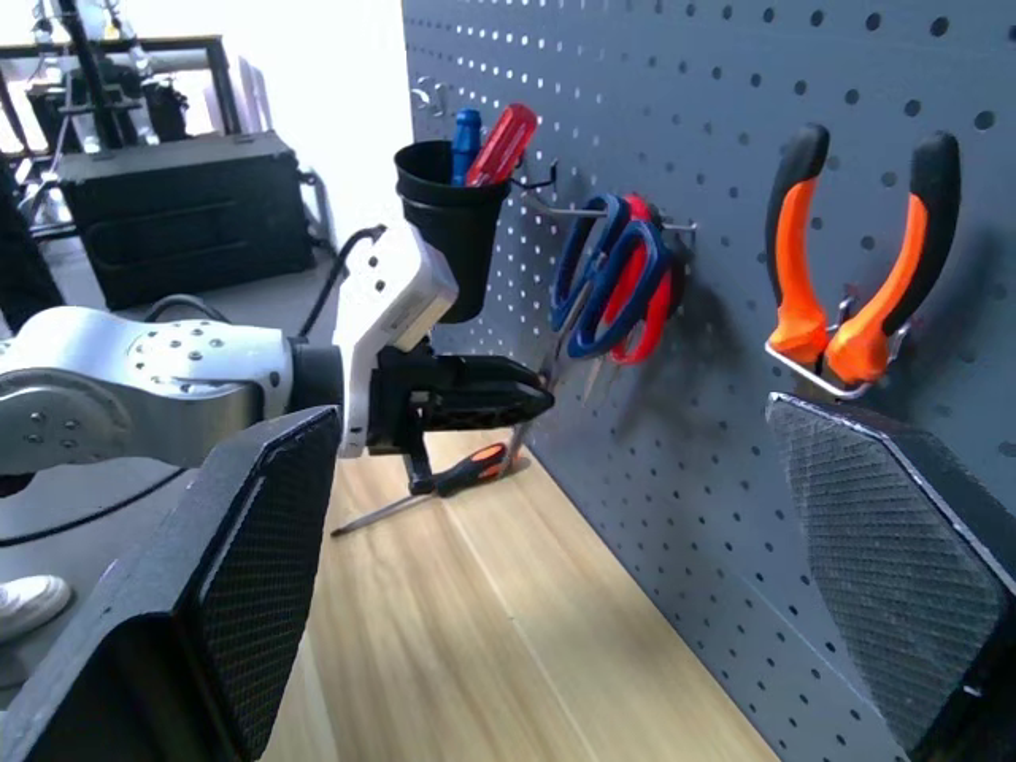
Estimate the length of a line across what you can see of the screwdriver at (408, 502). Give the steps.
Real size ≈ 15.2 cm
Edges: (349, 533), (505, 454)
Apparent size = √((505 − 349)² + (533 − 454)²) = 175 px
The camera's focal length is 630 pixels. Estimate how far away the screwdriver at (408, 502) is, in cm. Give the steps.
Distance from the camera = focal length × real size ÷ apparent size = 630 × 15.2 ÷ 175 = 54.7 cm
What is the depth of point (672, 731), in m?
0.368
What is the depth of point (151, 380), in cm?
26.9
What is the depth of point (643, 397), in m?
0.410
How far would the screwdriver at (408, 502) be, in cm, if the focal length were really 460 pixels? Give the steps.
Distance from the camera = focal length × real size ÷ apparent size = 460 × 15.2 ÷ 175 = 40.0 cm
